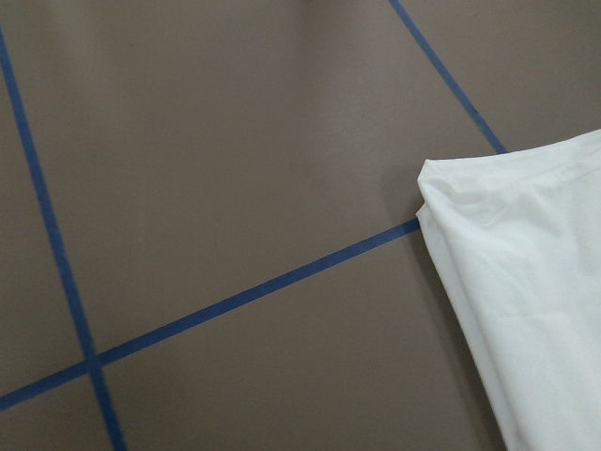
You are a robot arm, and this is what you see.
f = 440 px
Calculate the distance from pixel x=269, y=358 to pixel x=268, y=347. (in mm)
9 mm
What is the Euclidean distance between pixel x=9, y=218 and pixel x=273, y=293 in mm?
234 mm
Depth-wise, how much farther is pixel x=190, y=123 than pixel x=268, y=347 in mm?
69 mm
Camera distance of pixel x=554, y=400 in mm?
332 mm
